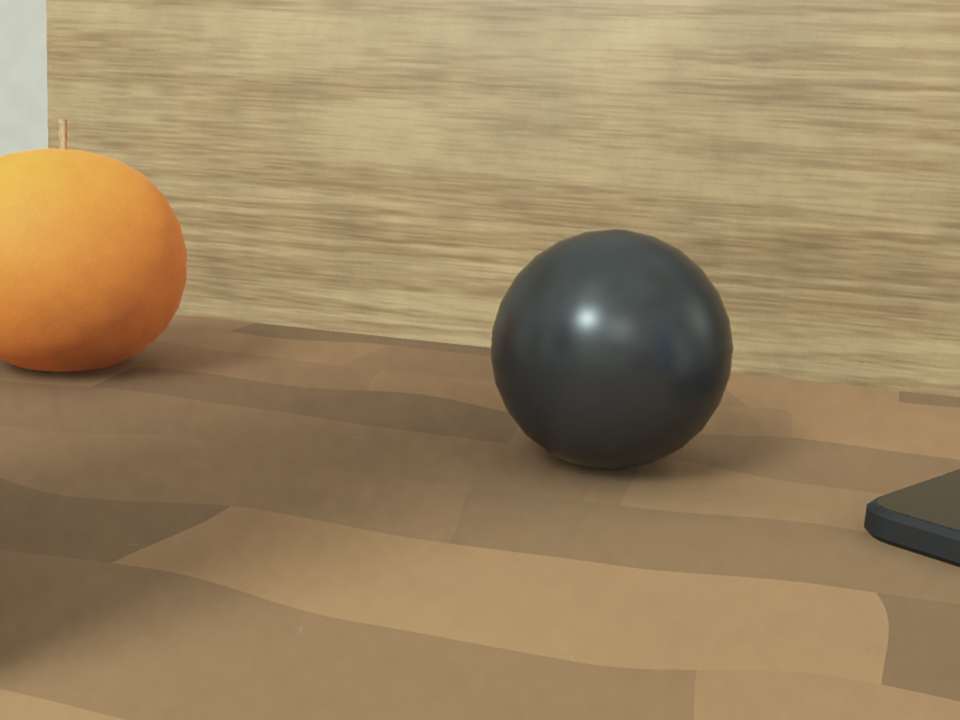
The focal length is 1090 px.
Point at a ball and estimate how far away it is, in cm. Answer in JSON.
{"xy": [611, 349], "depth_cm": 27.0}
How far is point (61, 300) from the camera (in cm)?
34.7
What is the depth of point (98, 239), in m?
0.349
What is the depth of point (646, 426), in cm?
27.7
